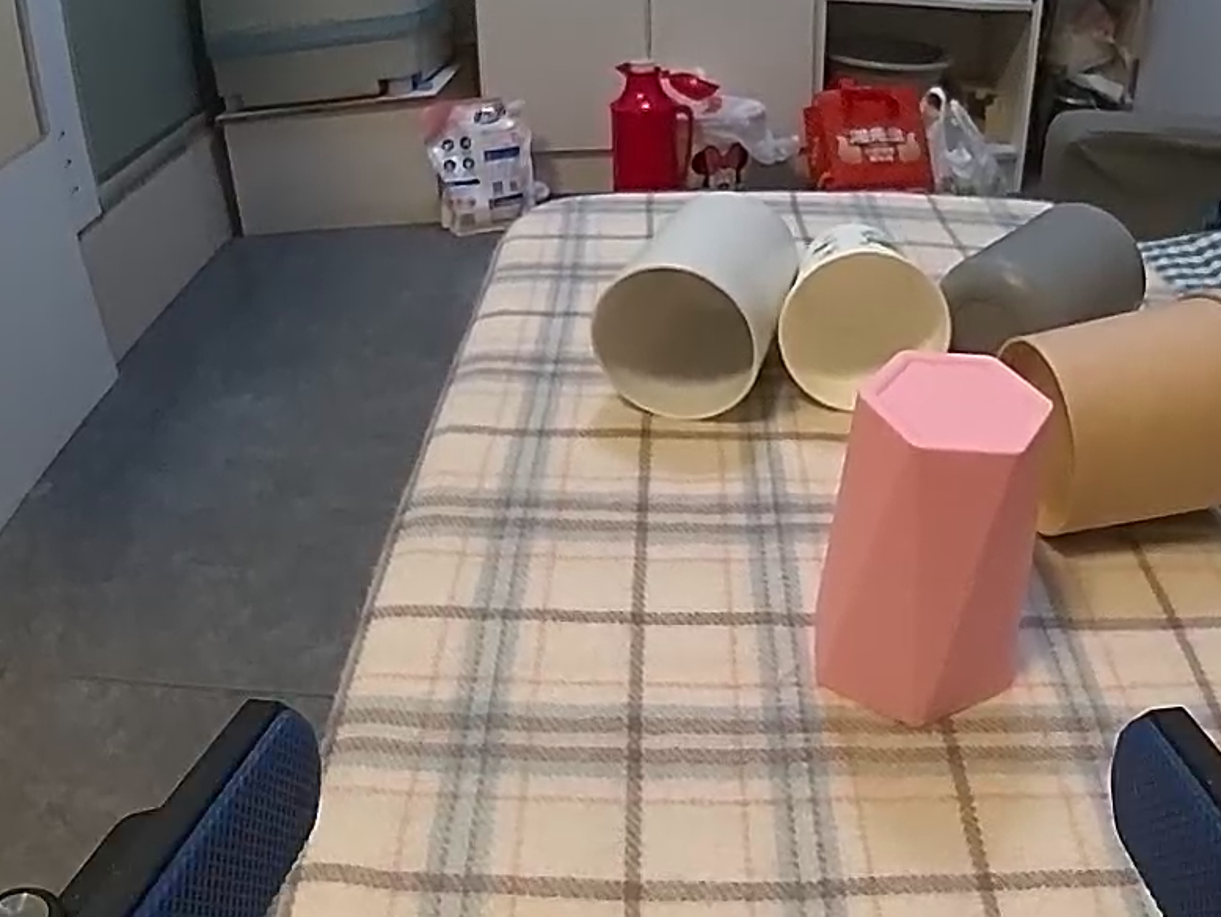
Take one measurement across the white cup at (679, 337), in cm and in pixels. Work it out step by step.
Physical span ≈ 10.7 cm
Edges: (623, 398), (785, 225)
Apparent span = √((785 - 623)² + (398 - 225)²) = 237 px
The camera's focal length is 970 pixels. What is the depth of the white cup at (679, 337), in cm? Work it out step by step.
Depth = focal length · physical span / apparent span = 970 · 10.7 / 237 = 43.8 cm
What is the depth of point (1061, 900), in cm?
22.3
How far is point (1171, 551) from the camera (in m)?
0.339
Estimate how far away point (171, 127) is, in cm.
163.2
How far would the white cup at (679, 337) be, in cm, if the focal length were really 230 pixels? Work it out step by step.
Depth = focal length · physical span / apparent span = 230 · 10.7 / 237 = 10.4 cm
